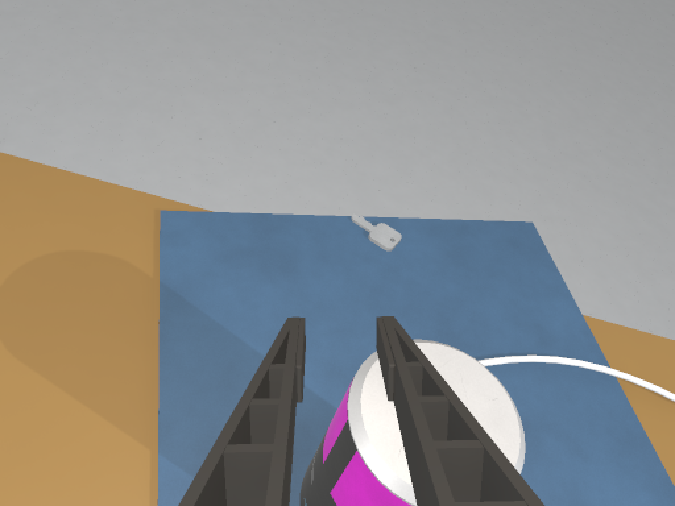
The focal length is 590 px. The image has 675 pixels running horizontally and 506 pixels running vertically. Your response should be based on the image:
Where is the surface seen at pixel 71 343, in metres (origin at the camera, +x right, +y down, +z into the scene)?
(-0.152, 0.052, 0.336)

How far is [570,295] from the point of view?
17.89 inches

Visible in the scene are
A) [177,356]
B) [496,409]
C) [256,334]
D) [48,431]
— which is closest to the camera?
[496,409]

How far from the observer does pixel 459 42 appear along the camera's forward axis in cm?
261.3

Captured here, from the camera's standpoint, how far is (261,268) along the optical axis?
401 mm

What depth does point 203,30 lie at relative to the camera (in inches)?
85.90

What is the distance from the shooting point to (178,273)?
15.03 inches

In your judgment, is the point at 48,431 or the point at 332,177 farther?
the point at 332,177

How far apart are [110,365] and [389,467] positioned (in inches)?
7.53

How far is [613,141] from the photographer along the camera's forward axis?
235.4cm

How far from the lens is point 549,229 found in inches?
74.11

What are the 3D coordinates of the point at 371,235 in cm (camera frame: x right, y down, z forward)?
(2.5, -1.3, 44.2)

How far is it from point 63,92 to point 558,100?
1.898m

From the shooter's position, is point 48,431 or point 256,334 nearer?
point 48,431

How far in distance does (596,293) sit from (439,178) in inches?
23.43

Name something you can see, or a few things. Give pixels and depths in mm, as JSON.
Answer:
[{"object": "can", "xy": [373, 438], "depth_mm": 217}, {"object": "key", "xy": [380, 233], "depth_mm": 445}]

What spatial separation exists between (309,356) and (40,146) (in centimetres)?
151.1

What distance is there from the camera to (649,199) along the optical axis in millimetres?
2136
